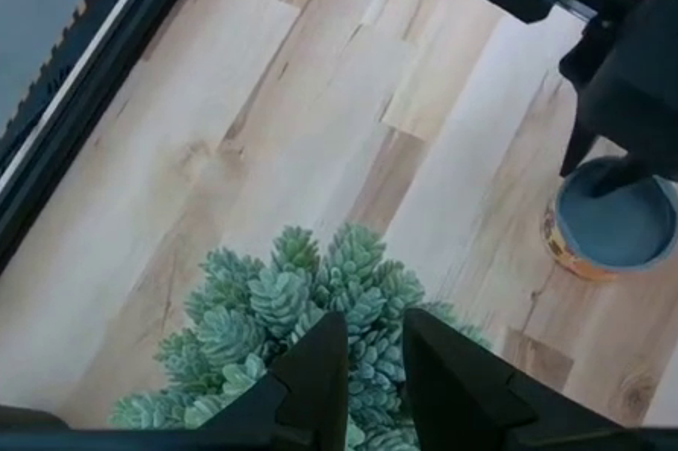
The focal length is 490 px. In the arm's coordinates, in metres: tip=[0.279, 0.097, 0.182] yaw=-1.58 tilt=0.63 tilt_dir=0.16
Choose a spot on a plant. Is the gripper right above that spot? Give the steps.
Plant: at (257, 304)
Spot straight below the gripper: (382, 354)
Offset right in the picture: about -0.043 m
Offset up in the picture: about 0.018 m
Picture right, in the arm's axes = (cos(yaw), sin(yaw)) = (cos(-1.58), sin(-1.58)) = (-0.009, -1.000)
Picture up, in the arm's axes = (-sin(yaw), cos(yaw)) = (1.000, -0.009)
Move = offset right * picture right + offset up * picture up = -0.043 * (-0.009, -1.000) + 0.018 * (1.000, -0.009) = (0.018, 0.043) m
Goal = tip + move = (0.279, 0.097) + (0.018, 0.043) = (0.297, 0.140) m
Distance to move = sqrt(0.018^2 + 0.043^2) = 0.047 m
Lined up (within 0.02 m)? 0.047 >= 0.02, so no
